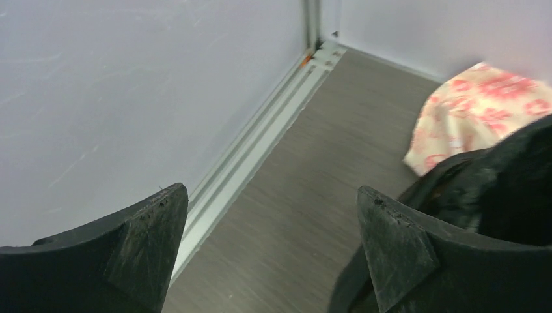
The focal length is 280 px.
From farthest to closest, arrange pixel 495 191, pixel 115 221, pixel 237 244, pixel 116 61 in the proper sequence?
pixel 237 244
pixel 116 61
pixel 495 191
pixel 115 221

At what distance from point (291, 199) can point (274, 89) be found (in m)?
0.24

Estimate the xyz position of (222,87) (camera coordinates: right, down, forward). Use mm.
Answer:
(-82, -111, 440)

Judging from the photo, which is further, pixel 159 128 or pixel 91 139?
pixel 159 128

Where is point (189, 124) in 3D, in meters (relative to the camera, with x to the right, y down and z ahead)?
(-0.127, -0.050, 0.414)

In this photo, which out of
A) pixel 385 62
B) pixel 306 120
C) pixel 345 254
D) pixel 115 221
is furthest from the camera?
pixel 385 62

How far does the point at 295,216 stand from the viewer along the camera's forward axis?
1.325ft

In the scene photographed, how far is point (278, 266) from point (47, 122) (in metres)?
0.30

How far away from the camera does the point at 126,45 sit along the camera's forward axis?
0.28 meters

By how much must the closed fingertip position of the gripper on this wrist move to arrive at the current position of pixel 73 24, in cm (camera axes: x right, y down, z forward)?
(-16.9, -13.1, 8.6)

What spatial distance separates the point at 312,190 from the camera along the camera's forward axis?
0.42m

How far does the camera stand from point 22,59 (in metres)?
0.22

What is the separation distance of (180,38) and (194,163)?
20.5cm

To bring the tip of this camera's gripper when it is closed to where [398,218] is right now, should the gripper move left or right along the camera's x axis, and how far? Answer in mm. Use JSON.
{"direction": "right", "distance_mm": 46}

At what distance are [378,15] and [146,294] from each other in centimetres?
51.3

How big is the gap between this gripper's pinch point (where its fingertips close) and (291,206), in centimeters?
26.8

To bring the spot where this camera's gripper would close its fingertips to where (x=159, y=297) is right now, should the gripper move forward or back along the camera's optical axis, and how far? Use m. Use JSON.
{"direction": "back", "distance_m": 0.035}

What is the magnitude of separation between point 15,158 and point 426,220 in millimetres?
321

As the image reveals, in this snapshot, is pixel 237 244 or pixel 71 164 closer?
pixel 71 164

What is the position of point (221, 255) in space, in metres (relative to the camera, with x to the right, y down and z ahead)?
(-0.076, 0.137, 0.393)

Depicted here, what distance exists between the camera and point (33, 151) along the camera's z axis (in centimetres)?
25.7

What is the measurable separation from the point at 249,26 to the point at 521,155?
1.254ft

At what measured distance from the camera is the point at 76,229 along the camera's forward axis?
88mm

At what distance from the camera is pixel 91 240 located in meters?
0.07

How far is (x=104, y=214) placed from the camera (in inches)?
14.27

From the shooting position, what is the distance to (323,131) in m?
0.46

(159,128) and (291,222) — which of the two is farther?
(291,222)
